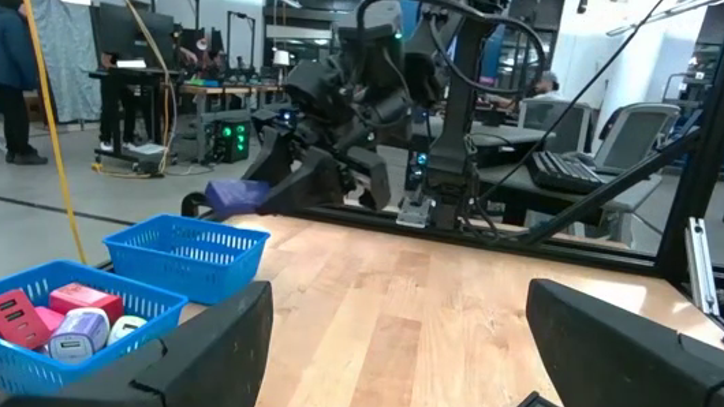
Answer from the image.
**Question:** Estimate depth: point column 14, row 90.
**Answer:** ~348.3 centimetres

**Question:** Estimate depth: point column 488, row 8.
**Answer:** ~61.5 centimetres

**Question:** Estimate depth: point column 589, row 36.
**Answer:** ~389.9 centimetres

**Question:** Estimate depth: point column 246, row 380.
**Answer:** ~8.6 centimetres

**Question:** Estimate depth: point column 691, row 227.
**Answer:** ~66.4 centimetres

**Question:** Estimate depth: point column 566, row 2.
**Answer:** ~392.8 centimetres

